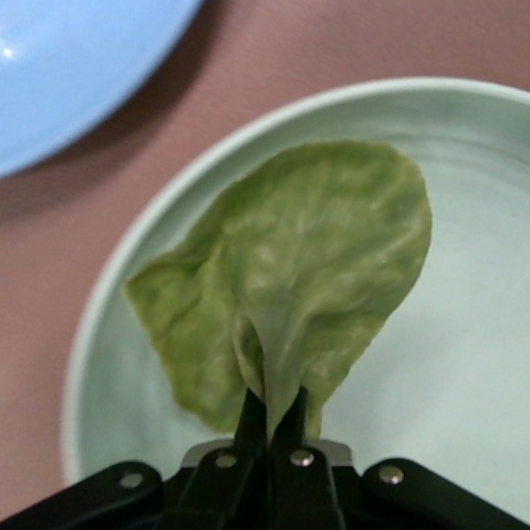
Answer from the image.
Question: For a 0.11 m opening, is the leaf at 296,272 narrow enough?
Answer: yes

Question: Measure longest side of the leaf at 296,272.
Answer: 0.091 m.

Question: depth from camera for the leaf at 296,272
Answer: Estimated at 0.151 m.

